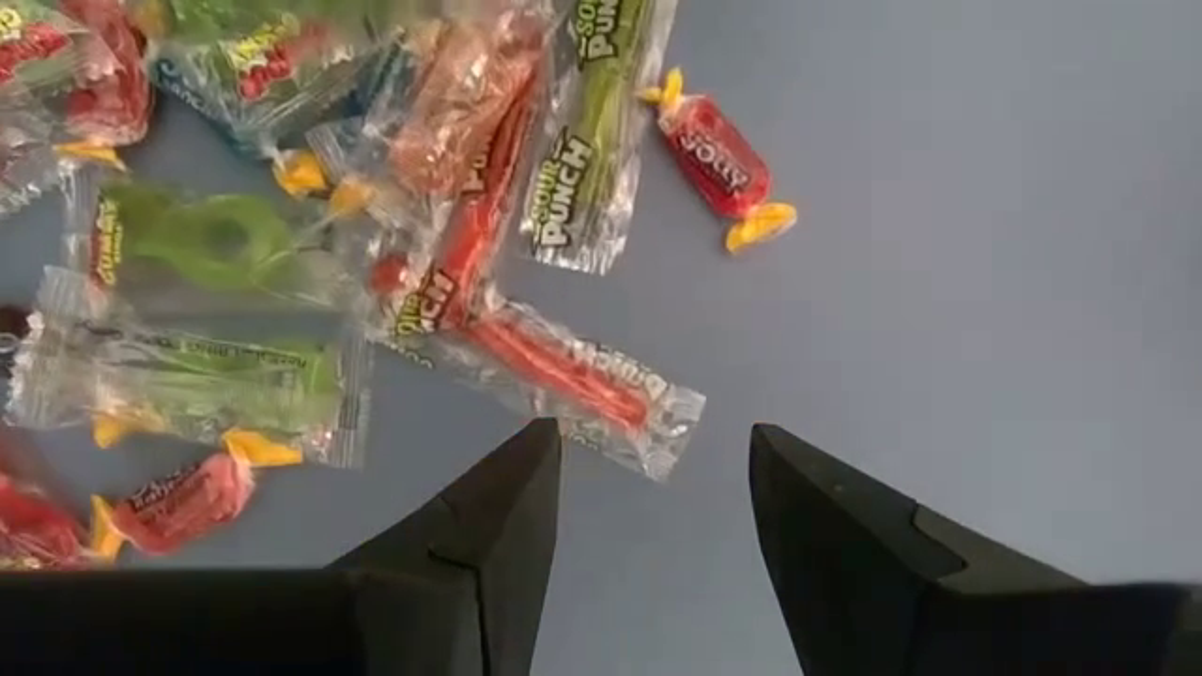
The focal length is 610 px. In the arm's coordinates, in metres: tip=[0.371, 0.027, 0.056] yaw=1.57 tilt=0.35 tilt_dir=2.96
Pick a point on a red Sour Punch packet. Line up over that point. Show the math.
Red Sour Punch packet: pixel (562, 376)
Where the gripper would land: (629, 406)
Error right in the picture ≈ -0.018 m
Error up in the picture ≈ 0.008 m
Picture right, in the arm's axes = (cos(yaw), sin(yaw)) = (cos(1.57), sin(1.57)) = (0.001, 1.000)
Picture up, in the arm's axes = (-sin(yaw), cos(yaw)) = (-1.000, 0.001)
Move = error right × picture right + error up × picture up = -0.018 × (0.001, 1.000) + 0.008 × (-1.000, 0.001) = (-0.008, -0.018) m
Goal = tip + move = (0.371, 0.027) + (-0.008, -0.018) = (0.363, 0.009) m
Length of the move = √((-0.008)² + (-0.018)²) = 0.01970 m
Already lined up (within 0.02 m)? 0.01970 < 0.02, so yes
